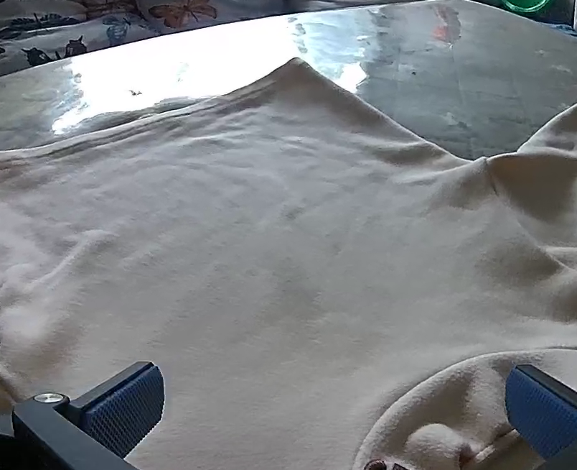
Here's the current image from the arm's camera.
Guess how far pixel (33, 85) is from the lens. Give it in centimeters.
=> 46.0 cm
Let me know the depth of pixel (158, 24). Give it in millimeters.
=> 1649 mm
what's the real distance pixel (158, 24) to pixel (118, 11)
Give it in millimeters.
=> 149 mm
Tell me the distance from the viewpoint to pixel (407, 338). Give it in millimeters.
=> 208 mm
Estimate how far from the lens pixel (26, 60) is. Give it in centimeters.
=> 137.3 cm
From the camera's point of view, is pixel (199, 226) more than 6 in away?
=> Yes
